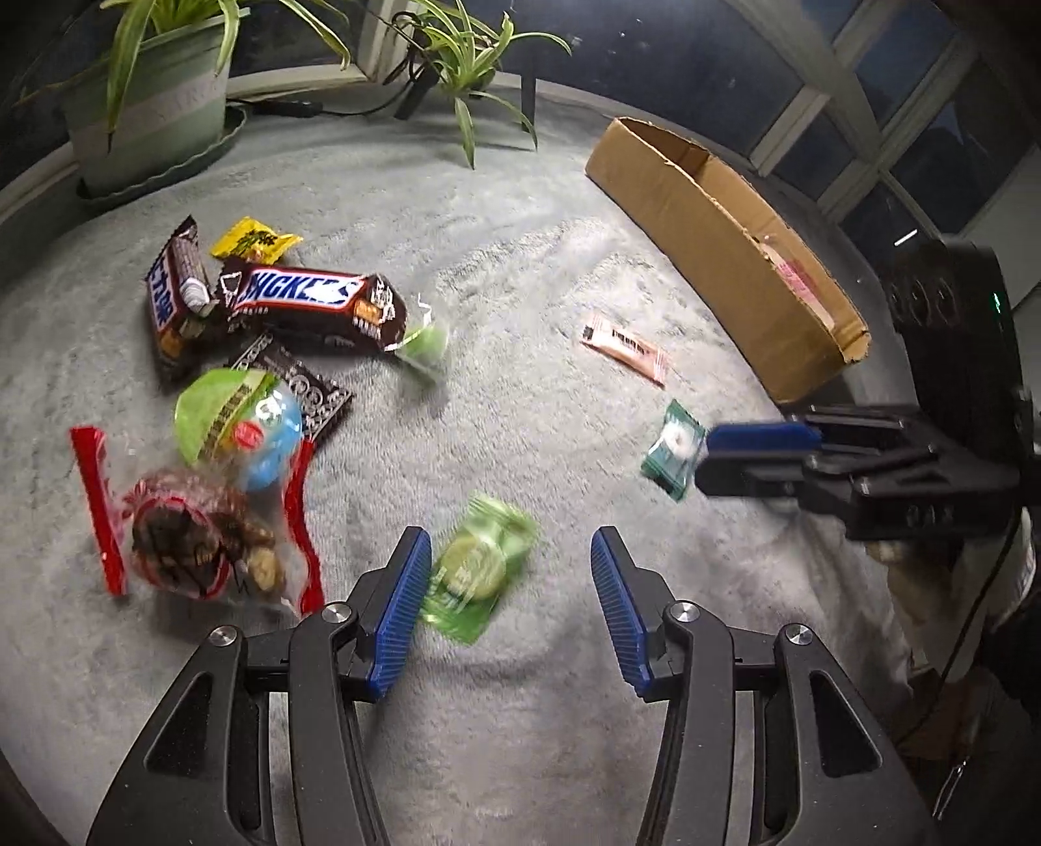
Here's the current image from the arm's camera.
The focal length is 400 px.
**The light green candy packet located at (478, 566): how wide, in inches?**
1.0 in

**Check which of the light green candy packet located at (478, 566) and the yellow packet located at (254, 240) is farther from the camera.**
the yellow packet

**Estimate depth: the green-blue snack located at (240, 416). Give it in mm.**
99 mm

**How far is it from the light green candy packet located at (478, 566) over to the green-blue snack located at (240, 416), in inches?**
3.4 in

